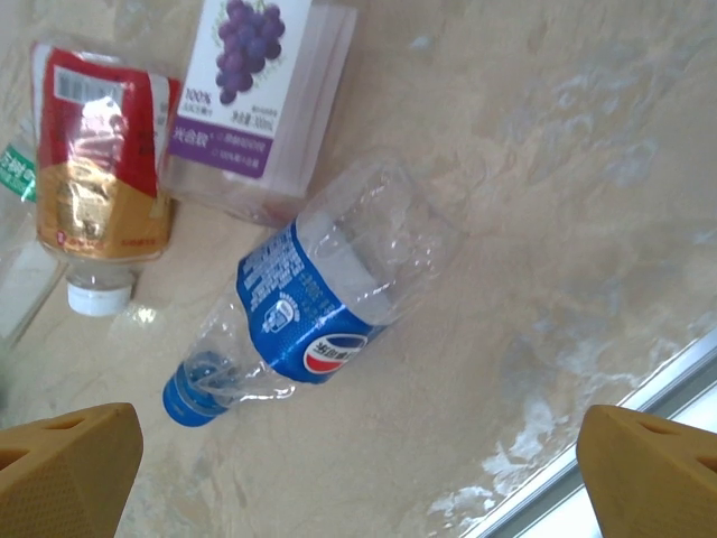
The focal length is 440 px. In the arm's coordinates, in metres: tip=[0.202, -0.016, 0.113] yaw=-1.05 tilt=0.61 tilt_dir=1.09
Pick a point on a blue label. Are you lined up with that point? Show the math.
Blue label: at (305, 331)
Where the gripper would land, going straight down: (445, 352)
Error right in the picture ≈ -0.044 m
Error up in the picture ≈ 0.012 m
Picture right, in the arm's axes = (cos(yaw), sin(yaw)) = (cos(-1.05), sin(-1.05)) = (0.498, -0.867)
Picture up, in the arm's axes = (-sin(yaw), cos(yaw)) = (0.867, 0.498)
Move = error right × picture right + error up × picture up = -0.044 × (0.498, -0.867) + 0.012 × (0.867, 0.498) = (-0.012, 0.044) m
New position = tip + move = (0.202, -0.016) + (-0.012, 0.044) = (0.190, 0.028) m
Distance to move = √((-0.012)² + 0.044²) = 0.046 m
Lined up (within 0.02 m)? 0.046 ≥ 0.02, so no
